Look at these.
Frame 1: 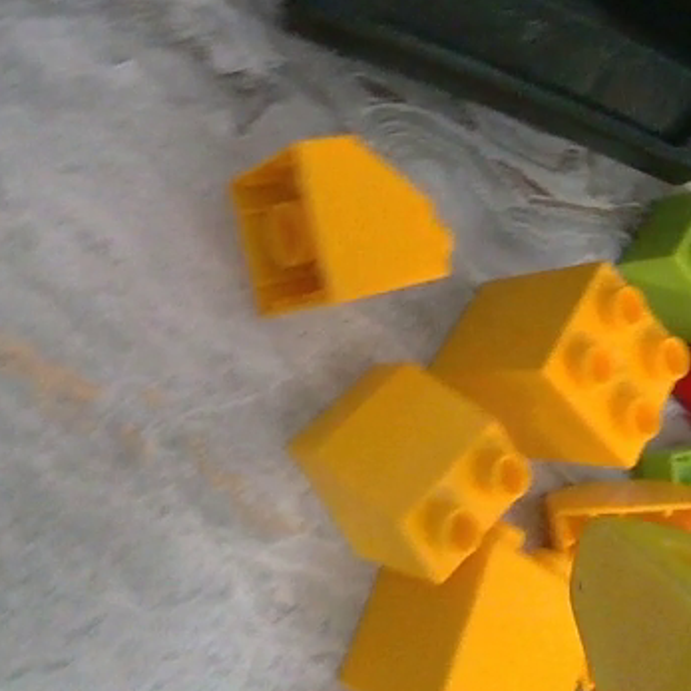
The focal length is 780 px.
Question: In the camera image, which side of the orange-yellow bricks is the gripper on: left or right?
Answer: left

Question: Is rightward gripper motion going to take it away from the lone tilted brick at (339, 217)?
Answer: No

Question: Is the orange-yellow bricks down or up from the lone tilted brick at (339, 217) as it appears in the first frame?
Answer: down

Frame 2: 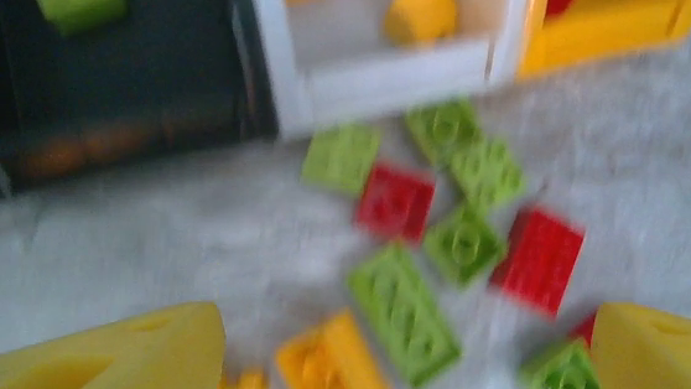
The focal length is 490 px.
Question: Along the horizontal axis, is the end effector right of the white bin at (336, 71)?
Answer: Yes

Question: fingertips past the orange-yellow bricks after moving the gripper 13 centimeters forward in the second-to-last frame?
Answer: Yes

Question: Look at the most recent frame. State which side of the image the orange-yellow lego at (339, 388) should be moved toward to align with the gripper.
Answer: right

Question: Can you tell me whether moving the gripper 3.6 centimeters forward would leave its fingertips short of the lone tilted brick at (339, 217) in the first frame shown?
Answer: Yes

